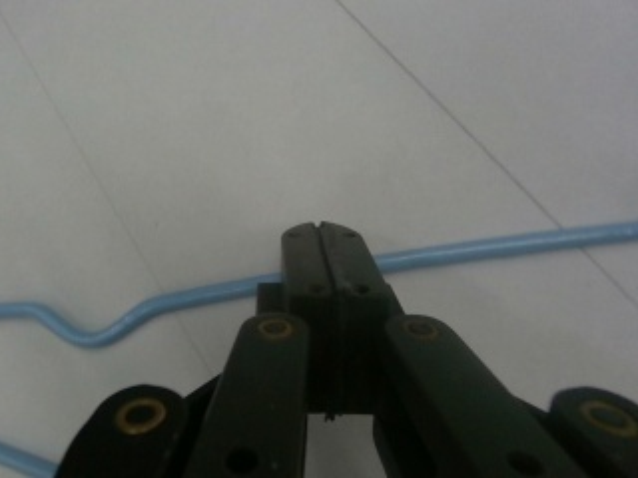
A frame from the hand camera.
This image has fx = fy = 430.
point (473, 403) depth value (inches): 2.1
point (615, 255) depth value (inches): 4.3
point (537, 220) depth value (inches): 4.4
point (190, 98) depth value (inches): 5.1
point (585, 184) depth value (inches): 4.4
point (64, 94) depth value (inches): 5.3
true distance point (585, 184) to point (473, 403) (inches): 3.2
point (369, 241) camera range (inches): 4.5
